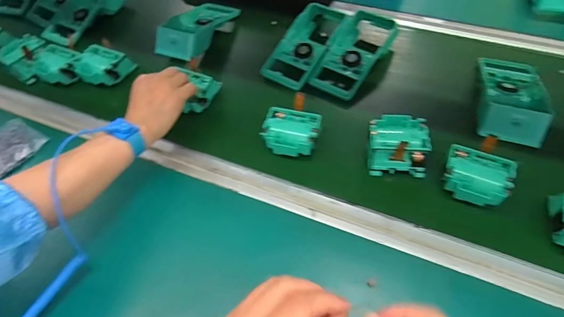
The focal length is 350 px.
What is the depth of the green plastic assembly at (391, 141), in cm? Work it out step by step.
Endpoints: (368, 145), (432, 145)
Actual span ≈ 8.9 cm
Span in the image = 432 - 368 = 64 px
Depth = focal length × actual span / span in the image = 350 × 8.9 / 64 = 48.7 cm
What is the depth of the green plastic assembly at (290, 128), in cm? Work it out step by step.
Endpoints: (261, 127), (318, 136)
Actual span ≈ 8.4 cm
Span in the image = √((318 - 261)² + (136 - 127)²) = 58 px
Depth = focal length × actual span / span in the image = 350 × 8.4 / 58 = 50.7 cm
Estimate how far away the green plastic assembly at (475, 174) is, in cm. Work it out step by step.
Endpoints: (445, 165), (514, 186)
Actual span ≈ 9.1 cm
Span in the image = √((514 - 445)² + (186 - 165)²) = 72 px
Depth = focal length × actual span / span in the image = 350 × 9.1 / 72 = 44.2 cm
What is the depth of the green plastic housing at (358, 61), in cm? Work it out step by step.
Endpoints: (379, 15), (330, 94)
Actual span ≈ 15.9 cm
Span in the image = √((379 - 330)² + (94 - 15)²) = 93 px
Depth = focal length × actual span / span in the image = 350 × 15.9 / 93 = 59.8 cm
